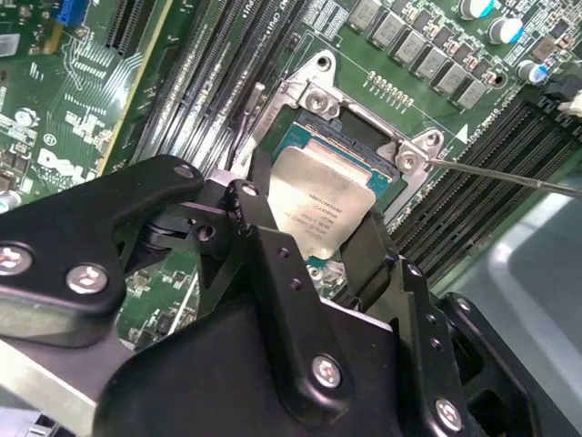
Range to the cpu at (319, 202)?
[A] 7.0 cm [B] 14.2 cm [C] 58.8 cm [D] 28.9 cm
B
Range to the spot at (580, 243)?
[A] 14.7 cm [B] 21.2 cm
A
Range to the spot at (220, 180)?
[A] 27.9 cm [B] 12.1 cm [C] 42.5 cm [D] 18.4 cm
B
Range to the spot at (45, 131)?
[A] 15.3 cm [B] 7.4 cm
A
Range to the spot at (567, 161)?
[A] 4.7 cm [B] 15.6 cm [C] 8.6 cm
B
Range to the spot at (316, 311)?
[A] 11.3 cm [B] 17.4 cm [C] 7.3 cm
C
